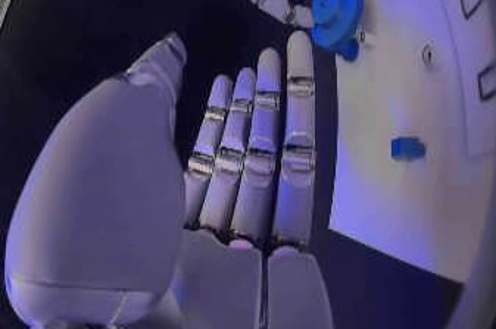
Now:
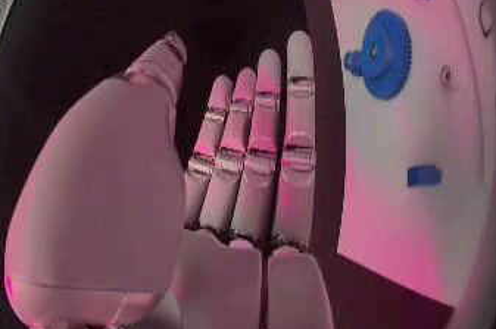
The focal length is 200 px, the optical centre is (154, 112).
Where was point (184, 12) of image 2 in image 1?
[187, 2]
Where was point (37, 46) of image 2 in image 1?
[40, 32]
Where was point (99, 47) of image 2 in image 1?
[102, 34]
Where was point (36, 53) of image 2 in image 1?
[39, 39]
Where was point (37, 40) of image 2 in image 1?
[40, 26]
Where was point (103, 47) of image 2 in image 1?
[106, 34]
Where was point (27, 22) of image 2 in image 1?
[29, 9]
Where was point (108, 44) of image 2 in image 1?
[111, 32]
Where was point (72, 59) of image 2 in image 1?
[76, 46]
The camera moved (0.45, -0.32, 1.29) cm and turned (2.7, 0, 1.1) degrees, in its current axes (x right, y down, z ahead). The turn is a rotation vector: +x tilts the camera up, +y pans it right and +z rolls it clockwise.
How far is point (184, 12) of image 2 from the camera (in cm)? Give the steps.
Same point in image 1: (187, 2)
Lens distortion: too large to triangulate
Depth by eye ≈ 54.0 cm
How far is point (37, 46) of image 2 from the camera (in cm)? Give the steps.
Same point in image 1: (40, 32)
Lens distortion: too large to triangulate
Depth by eye ≈ 72.8 cm
